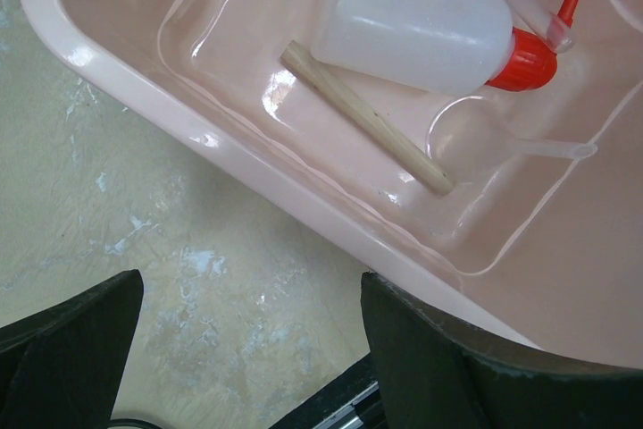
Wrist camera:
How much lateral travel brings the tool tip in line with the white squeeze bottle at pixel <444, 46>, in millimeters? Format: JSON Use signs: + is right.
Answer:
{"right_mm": 104}
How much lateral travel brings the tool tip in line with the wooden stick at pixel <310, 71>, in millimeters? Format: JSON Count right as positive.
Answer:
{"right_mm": 34}
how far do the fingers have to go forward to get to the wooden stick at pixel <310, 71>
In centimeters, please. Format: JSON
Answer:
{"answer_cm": 15.8}
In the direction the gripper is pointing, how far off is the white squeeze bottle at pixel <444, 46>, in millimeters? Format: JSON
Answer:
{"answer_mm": 131}
